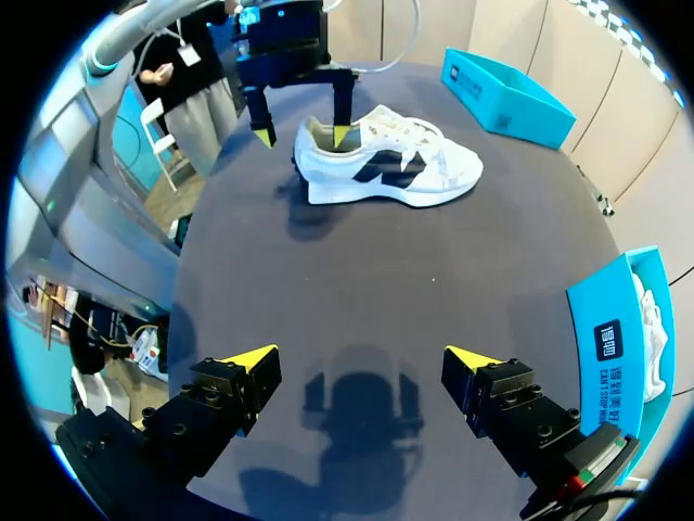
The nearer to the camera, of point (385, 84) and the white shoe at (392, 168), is the white shoe at (392, 168).
